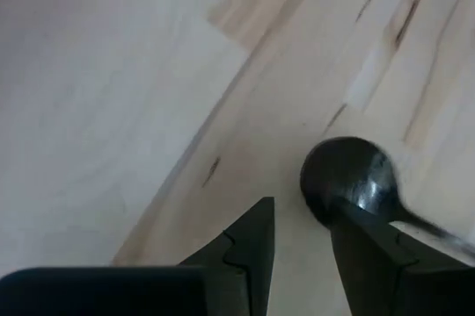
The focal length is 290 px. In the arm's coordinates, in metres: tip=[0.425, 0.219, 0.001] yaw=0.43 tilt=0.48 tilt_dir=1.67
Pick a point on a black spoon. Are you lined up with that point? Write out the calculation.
Black spoon: at (348, 175)
Going straight down, the gripper lands at: (301, 209)
Error right in the picture ≈ 0.016 m
Error up in the picture ≈ 0.014 m
Picture right, in the arm's axes = (cos(yaw), sin(yaw)) = (cos(0.43), sin(0.43)) = (0.909, 0.417)
Picture up, in the arm's axes = (-sin(yaw), cos(yaw)) = (-0.417, 0.909)
Move = error right × picture right + error up × picture up = 0.016 × (0.909, 0.417) + 0.014 × (-0.417, 0.909) = (0.009, 0.019) m
New position = tip + move = (0.425, 0.219) + (0.009, 0.019) = (0.434, 0.238) m
Length of the move = √(0.009² + 0.019²) = 0.021 m
Lined up (within 0.02 m)? 0.021 ≥ 0.02, so no
